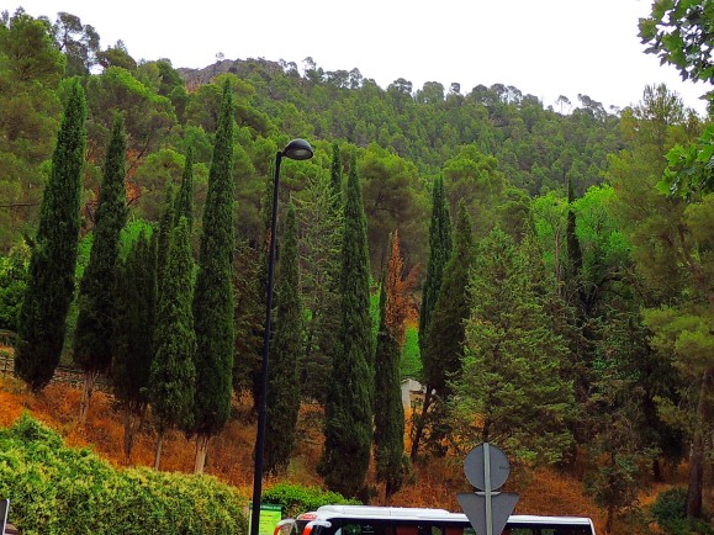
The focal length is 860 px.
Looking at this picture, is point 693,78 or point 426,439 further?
point 426,439

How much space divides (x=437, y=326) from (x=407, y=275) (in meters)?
17.5

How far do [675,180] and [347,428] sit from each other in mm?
31728

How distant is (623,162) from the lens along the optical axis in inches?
1519

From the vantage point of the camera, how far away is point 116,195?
37.0 metres

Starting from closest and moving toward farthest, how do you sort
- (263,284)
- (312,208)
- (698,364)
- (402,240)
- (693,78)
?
1. (693,78)
2. (698,364)
3. (263,284)
4. (312,208)
5. (402,240)

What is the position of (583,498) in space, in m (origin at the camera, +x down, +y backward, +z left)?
(11.18, -42.14, -11.05)

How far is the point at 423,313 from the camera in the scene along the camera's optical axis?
51.3 metres

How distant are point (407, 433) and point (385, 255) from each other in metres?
17.2

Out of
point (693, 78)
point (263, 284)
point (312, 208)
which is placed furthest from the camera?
point (312, 208)

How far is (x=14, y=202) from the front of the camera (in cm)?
3408

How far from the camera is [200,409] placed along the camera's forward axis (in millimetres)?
34320

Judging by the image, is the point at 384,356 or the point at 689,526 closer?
the point at 689,526

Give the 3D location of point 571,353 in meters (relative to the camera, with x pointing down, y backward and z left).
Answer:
(4.22, -42.48, -10.64)

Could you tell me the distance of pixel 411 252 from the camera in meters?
66.1

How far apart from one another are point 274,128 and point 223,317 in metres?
42.2

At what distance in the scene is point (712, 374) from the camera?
116 feet

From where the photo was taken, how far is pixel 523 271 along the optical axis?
132 feet

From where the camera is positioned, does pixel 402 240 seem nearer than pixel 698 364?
No

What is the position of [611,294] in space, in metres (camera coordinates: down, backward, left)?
(1.42, -46.19, -13.78)

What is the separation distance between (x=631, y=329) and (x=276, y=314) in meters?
17.1

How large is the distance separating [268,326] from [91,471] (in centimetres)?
1256

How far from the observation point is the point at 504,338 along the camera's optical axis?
37983mm
